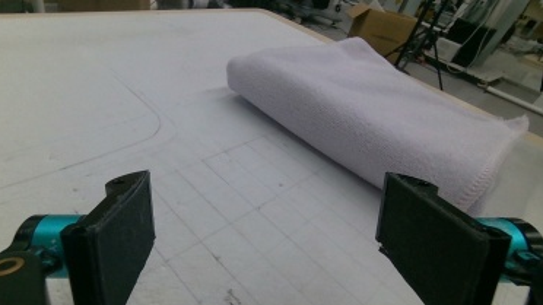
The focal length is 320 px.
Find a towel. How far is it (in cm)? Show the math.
Position in the image: (386, 126)
Edge pixels: (247, 56), (495, 172)
Apparent size = √((495 − 247)² + (172 − 56)²) = 274 px
Actual size ≈ 17.8 cm
Distance = focal length × actual size / apparent size = 320 × 17.8 / 274 = 20.8 cm
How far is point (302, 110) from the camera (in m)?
0.22
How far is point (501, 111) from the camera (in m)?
2.24
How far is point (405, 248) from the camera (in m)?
0.08
